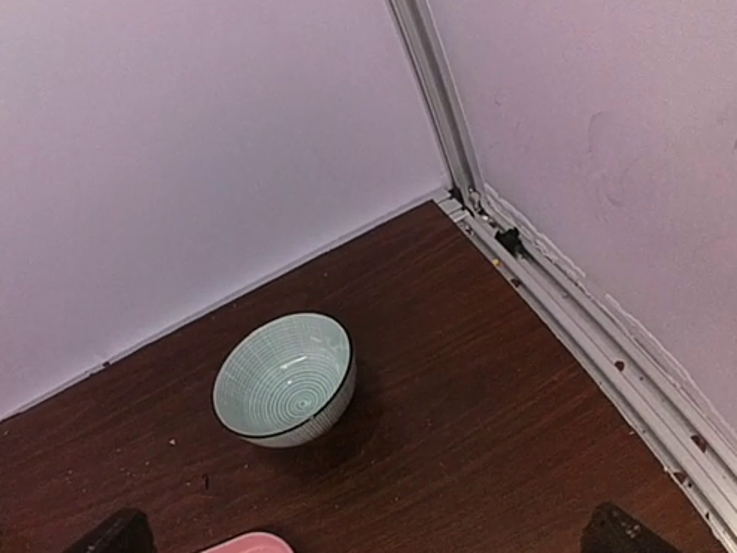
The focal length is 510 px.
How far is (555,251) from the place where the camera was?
0.454 metres

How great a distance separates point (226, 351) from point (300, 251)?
0.151 m

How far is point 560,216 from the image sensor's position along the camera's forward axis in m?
0.414

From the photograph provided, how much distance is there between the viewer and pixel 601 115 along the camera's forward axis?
0.283 metres

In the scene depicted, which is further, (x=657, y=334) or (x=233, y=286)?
(x=233, y=286)

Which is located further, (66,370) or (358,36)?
(66,370)

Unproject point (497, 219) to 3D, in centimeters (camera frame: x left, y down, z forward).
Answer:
(-13.8, -6.0, 52.9)

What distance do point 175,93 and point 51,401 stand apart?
1.316ft

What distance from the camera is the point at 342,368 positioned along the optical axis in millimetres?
361

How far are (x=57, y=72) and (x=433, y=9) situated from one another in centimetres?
36.9

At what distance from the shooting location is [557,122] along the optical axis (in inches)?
13.46

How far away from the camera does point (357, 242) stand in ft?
1.785

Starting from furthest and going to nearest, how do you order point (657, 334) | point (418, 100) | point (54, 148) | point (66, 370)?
point (66, 370), point (418, 100), point (54, 148), point (657, 334)

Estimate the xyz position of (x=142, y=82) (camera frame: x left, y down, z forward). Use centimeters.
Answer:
(21.8, -18.8, 43.3)

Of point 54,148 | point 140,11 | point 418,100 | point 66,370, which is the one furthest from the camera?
point 66,370

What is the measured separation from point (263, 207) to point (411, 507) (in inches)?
13.99

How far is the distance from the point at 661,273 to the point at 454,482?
0.632 ft

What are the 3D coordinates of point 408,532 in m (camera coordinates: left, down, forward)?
(-0.025, 0.160, 0.288)

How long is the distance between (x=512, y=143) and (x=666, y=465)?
299mm

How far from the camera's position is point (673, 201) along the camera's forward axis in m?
0.254

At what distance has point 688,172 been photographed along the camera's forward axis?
0.229 m

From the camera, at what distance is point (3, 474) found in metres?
0.457

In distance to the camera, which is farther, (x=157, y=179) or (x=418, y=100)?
(x=418, y=100)
